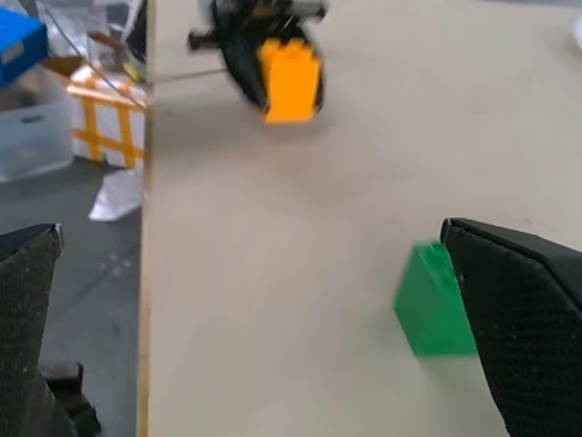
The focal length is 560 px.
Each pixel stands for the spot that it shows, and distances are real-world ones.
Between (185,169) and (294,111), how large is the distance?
84 millimetres

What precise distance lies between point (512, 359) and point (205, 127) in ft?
1.054

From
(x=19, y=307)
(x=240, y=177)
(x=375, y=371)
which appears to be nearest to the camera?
(x=19, y=307)

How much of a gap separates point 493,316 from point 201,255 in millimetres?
205

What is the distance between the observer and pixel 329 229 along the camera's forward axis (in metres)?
0.313

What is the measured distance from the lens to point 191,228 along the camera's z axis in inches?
11.72

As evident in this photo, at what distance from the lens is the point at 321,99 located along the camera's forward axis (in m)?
0.376

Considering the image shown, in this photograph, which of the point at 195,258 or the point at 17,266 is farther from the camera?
the point at 195,258

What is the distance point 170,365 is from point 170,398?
15mm

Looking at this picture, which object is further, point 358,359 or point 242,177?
point 242,177

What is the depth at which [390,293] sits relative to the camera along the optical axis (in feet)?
0.913

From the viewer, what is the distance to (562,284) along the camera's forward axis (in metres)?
0.076

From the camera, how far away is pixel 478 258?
0.309 feet

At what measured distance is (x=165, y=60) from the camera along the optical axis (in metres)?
0.471

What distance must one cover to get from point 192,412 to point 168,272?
78 mm

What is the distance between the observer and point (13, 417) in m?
0.075

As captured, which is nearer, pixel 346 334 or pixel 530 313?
pixel 530 313

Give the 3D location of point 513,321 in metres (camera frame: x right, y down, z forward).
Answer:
(0.032, 0.015, 0.085)

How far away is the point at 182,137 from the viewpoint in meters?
0.367

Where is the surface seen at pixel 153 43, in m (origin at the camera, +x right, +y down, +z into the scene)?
(-0.128, -0.164, 0.501)

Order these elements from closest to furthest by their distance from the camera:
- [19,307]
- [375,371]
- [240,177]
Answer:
[19,307] < [375,371] < [240,177]

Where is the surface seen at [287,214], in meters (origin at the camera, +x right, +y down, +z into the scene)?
(-0.003, -0.003, 0.319)

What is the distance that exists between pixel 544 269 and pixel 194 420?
0.526 feet
